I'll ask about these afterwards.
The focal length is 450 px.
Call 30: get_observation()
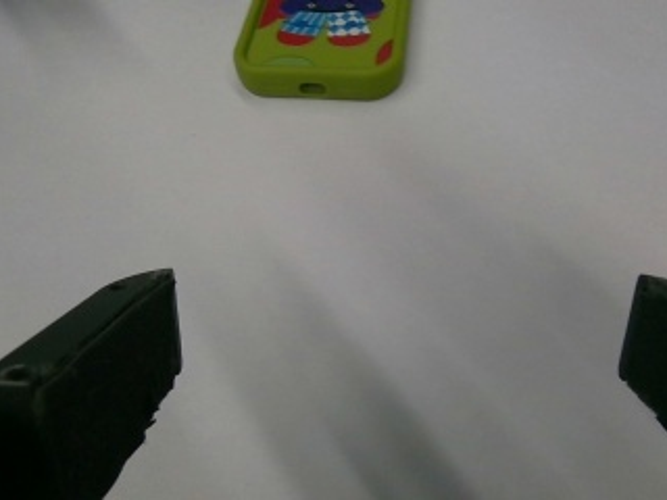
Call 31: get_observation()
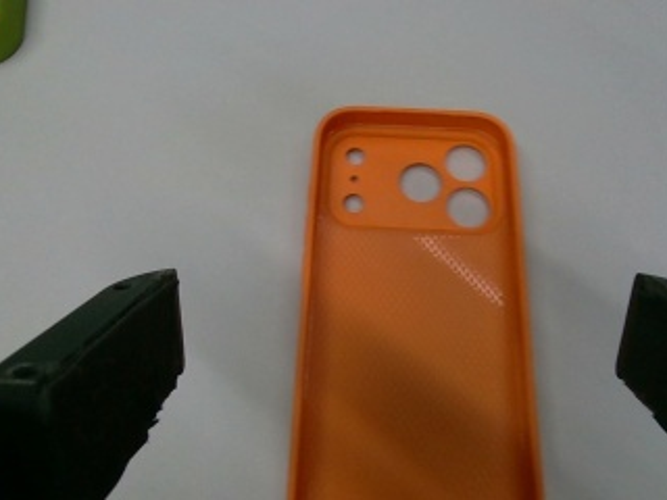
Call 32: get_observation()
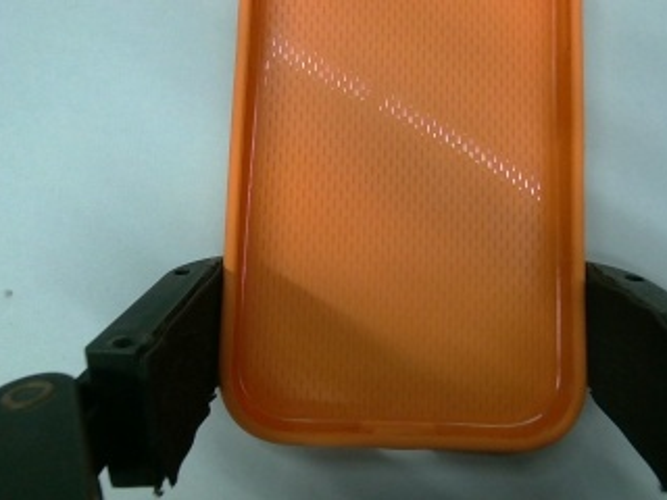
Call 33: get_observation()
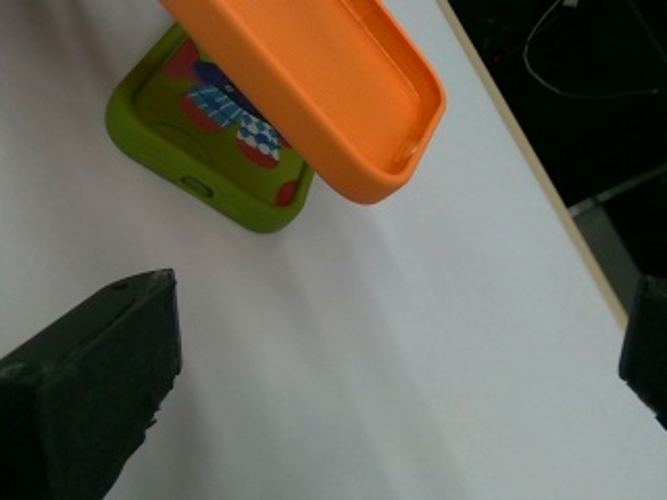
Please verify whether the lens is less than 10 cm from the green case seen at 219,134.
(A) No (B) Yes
(A)
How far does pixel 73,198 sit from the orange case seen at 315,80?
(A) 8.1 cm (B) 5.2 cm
(A)
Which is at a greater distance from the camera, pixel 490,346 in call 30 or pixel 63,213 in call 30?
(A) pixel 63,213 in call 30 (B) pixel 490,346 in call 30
(A)
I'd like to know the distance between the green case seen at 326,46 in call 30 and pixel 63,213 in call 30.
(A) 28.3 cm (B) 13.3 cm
(B)
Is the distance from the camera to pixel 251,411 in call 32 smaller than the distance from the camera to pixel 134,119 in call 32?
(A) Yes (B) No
(A)
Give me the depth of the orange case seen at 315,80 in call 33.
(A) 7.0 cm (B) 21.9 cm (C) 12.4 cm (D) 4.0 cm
(C)
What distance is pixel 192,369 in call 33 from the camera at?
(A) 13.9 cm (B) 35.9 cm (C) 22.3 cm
(A)
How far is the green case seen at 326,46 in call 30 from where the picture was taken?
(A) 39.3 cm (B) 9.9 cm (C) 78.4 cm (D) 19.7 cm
(D)
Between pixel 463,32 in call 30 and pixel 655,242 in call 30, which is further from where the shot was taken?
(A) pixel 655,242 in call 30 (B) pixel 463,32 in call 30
(B)
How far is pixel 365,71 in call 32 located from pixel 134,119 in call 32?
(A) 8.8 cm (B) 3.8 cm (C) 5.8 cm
(C)
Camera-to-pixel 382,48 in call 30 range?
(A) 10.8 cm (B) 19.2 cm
(B)
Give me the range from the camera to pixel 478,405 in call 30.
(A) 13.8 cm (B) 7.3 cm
(A)
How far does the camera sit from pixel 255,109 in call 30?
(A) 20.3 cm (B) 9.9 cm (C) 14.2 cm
(A)
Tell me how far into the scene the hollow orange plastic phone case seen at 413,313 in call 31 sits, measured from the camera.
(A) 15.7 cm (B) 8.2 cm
(A)
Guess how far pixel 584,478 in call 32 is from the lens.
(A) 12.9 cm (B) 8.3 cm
(B)
